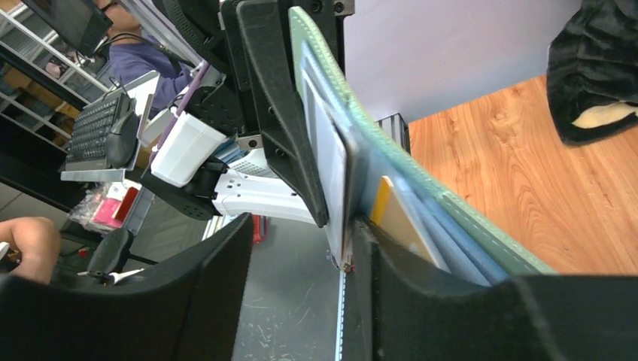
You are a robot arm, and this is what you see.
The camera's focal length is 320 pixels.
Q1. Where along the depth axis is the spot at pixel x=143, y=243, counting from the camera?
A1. About 290.7 cm.

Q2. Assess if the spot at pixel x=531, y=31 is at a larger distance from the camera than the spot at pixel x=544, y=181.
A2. Yep.

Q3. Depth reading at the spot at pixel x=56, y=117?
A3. About 372.1 cm.

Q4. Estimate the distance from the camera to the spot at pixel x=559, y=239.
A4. About 41.2 cm.

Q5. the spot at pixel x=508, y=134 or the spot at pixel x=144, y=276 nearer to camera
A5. The spot at pixel x=144, y=276.

